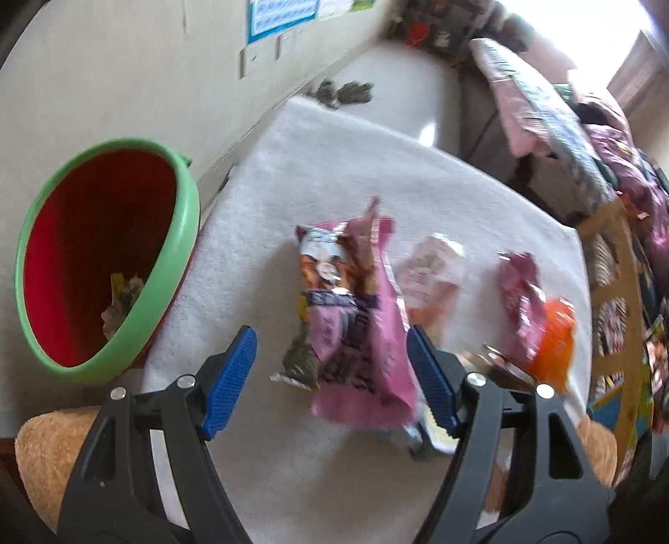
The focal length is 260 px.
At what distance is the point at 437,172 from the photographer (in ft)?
0.87

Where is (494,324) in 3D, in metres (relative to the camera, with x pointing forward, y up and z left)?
(0.209, -0.060, -0.157)

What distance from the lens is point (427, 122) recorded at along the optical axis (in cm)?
105.0

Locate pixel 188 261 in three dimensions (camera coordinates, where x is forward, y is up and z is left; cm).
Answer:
(16.2, 0.1, 10.2)

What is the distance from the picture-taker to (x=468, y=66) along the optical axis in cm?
127.4

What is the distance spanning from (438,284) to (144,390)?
228mm

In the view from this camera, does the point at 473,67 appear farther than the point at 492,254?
Yes

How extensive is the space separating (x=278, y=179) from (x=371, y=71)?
4.669 ft

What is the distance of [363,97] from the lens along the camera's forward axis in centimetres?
97.5

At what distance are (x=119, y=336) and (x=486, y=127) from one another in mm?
1076

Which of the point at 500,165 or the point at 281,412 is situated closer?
the point at 281,412

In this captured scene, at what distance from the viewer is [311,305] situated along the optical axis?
0.13 m

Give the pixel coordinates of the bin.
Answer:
(105, 259)

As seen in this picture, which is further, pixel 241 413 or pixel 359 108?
pixel 359 108

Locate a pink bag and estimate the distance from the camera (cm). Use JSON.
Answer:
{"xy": [356, 318], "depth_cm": 13.1}

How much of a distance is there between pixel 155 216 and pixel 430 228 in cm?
31.6

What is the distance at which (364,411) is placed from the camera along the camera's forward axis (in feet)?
0.40

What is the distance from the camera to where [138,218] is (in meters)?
0.26

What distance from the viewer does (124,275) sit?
30.2cm
